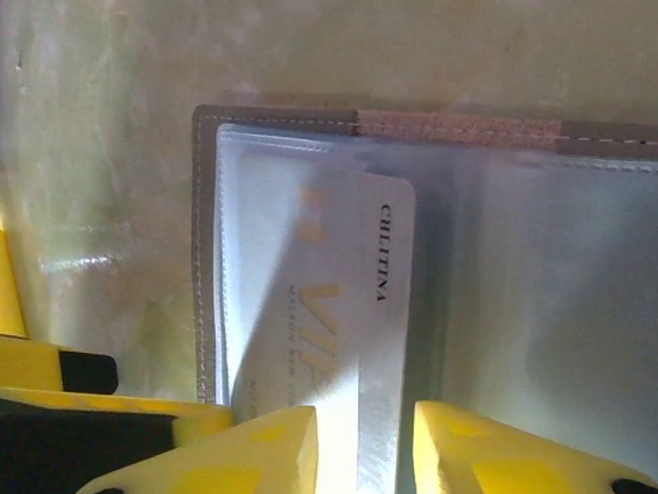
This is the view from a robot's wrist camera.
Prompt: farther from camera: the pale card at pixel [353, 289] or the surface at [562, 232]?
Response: pale card at pixel [353, 289]

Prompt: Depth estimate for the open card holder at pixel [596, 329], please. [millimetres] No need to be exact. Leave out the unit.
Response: 83

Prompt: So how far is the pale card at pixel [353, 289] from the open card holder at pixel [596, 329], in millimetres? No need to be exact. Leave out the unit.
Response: 45

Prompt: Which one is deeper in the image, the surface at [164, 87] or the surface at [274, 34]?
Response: surface at [164, 87]

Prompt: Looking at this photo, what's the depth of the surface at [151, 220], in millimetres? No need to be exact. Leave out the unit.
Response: 187

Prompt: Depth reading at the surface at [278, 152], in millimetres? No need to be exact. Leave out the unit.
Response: 118

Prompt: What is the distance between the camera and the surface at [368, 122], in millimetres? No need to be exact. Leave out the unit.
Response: 112

